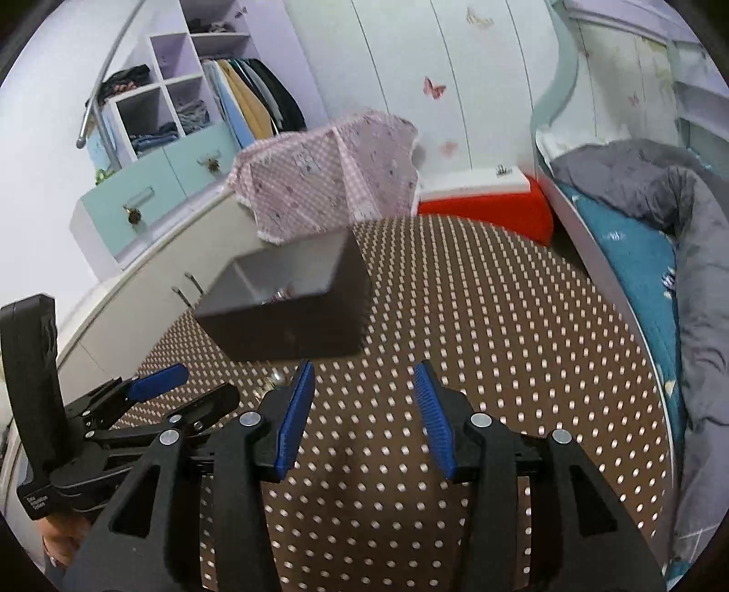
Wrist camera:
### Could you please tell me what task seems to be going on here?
Someone seems to be using a hand-held gripper to handle small items on a table, perhaps to put them in the dark box.

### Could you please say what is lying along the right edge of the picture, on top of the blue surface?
Grey bedding, perhaps a blanket

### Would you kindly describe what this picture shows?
A black gripper with blue-lined fingers is held over a brown surface with a pale dotted pattern, with an open dark box, a pink patterned cloth, shelves of clothes and a bed-like area with grey bedding beyond it.

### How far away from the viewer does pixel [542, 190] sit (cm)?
~115.1 cm

